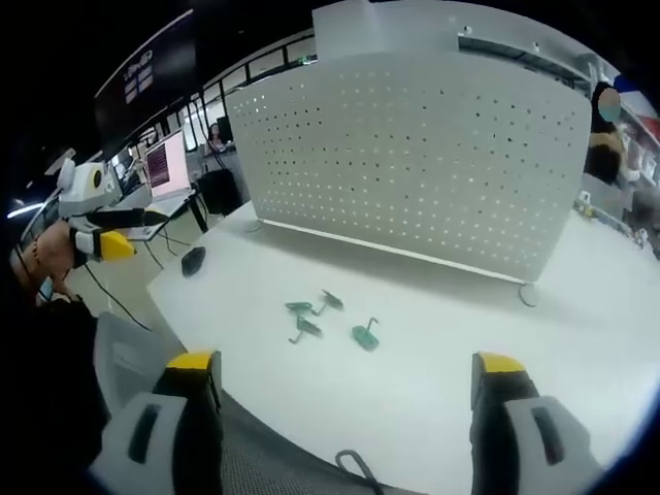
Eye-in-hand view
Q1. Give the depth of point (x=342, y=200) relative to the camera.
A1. about 41.9 centimetres

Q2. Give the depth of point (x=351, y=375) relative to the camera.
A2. about 25.7 centimetres

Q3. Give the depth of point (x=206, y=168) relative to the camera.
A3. about 273.8 centimetres

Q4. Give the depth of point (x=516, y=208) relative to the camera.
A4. about 26.0 centimetres

